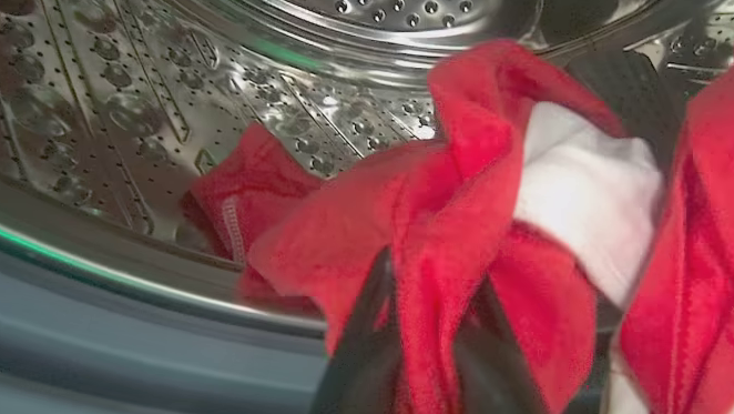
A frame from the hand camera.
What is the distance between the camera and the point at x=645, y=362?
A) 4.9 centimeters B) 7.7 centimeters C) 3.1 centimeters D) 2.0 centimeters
B
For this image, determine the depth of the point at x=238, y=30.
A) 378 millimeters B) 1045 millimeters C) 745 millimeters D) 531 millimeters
A
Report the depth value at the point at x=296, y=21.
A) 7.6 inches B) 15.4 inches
B
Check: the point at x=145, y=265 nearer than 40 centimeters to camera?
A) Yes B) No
A
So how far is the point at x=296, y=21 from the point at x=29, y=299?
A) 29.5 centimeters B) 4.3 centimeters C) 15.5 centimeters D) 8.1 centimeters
A
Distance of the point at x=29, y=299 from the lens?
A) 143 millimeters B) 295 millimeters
A
